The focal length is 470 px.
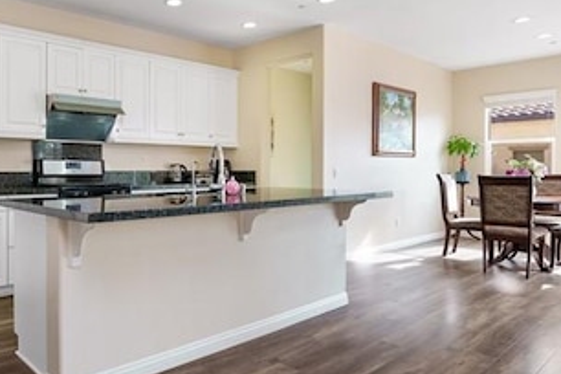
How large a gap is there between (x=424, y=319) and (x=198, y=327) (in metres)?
1.77

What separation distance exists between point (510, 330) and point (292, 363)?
5.42 ft

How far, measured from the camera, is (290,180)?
21.9 feet

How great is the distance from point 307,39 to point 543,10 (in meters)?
2.29

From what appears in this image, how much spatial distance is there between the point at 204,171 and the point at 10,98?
2716 mm

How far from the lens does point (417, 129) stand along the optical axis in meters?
7.23

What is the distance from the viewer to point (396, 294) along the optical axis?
4.34 m

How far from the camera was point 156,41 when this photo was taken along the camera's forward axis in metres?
5.27

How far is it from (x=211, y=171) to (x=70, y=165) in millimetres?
1833

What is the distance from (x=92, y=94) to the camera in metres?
4.33

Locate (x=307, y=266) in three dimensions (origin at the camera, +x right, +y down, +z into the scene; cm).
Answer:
(14, 56, 346)

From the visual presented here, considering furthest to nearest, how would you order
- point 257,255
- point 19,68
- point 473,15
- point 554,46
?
point 554,46 → point 473,15 → point 19,68 → point 257,255

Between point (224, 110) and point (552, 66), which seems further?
point (552, 66)

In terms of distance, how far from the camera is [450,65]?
25.6ft

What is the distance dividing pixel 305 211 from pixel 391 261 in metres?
2.72

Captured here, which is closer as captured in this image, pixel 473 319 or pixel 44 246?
pixel 44 246

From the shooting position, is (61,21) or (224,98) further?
(224,98)

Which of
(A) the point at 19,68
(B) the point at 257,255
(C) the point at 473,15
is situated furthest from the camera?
(C) the point at 473,15

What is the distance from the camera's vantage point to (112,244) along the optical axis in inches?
85.3

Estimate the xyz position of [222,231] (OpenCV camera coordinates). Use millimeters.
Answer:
(-368, 261, 2758)

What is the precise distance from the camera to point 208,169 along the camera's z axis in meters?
5.97

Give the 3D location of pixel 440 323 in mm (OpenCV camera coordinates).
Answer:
(1041, 938, 3630)

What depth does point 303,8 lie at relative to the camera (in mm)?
4807
